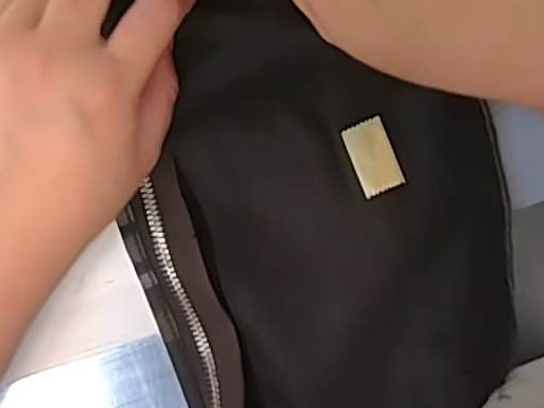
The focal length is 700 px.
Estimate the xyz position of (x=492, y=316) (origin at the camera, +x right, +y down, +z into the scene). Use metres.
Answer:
(0.097, 0.049, 0.310)

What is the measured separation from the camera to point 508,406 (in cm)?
33.6

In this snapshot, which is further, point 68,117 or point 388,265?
point 388,265

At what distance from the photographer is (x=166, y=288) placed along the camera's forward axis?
29.6 cm

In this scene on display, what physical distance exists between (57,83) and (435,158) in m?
0.157

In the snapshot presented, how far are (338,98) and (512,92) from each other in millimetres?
69

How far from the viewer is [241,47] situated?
28.6 cm

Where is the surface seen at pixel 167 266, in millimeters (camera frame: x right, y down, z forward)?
(-44, 26, 291)

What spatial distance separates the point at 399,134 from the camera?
29.4cm

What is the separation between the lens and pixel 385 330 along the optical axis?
302 mm

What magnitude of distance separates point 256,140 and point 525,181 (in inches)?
4.78

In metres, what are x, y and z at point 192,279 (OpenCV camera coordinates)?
(-0.033, 0.031, 0.290)

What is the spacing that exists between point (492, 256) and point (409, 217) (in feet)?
0.142

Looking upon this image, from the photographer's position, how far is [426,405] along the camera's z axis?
0.310 meters

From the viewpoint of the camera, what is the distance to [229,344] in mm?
293

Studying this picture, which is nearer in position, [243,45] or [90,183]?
[90,183]

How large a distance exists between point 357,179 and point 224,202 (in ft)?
0.186

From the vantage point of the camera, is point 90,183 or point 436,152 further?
point 436,152

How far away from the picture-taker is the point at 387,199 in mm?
293

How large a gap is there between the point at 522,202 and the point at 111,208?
17.8cm

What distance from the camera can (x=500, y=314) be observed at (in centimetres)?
31.1
